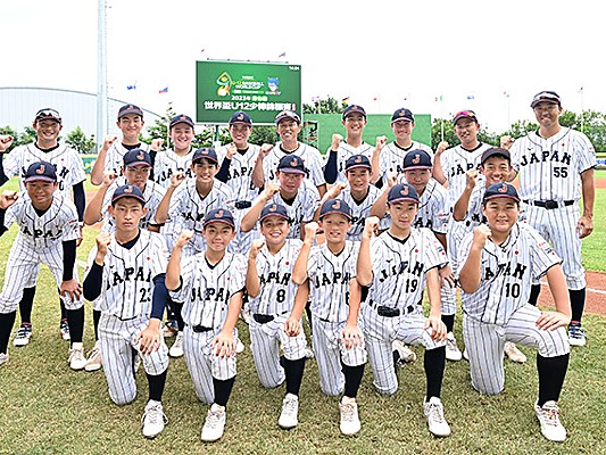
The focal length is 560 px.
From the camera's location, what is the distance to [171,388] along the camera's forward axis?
389 centimetres

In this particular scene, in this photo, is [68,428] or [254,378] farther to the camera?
[254,378]

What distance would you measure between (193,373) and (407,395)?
56.3 inches

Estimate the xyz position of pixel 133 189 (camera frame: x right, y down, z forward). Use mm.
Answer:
(-1107, -249, 3626)

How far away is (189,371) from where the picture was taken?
3.84 meters

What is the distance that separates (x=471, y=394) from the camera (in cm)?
377

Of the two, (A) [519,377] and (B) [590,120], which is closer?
(A) [519,377]

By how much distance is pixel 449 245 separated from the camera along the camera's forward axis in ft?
15.9

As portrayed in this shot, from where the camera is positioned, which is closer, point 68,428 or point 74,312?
point 68,428

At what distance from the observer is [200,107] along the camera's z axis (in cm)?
2048

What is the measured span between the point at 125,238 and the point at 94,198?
815 mm

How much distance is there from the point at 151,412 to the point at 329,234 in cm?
156

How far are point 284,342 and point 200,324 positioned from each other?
1.81ft

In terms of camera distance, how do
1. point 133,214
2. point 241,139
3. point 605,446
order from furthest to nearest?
1. point 241,139
2. point 133,214
3. point 605,446

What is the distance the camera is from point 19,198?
13.9 feet

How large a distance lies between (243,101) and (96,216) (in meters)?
17.4

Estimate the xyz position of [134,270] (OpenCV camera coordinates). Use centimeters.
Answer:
(-111, 28, 366)

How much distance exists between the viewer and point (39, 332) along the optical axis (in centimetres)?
507

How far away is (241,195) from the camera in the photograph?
5136 mm

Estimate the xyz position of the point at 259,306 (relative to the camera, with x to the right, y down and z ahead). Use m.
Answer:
(-0.30, 0.54, 3.82)

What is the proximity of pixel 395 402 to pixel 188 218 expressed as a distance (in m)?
2.22

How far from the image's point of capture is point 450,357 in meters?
4.42

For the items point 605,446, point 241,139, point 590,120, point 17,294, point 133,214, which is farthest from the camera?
point 590,120
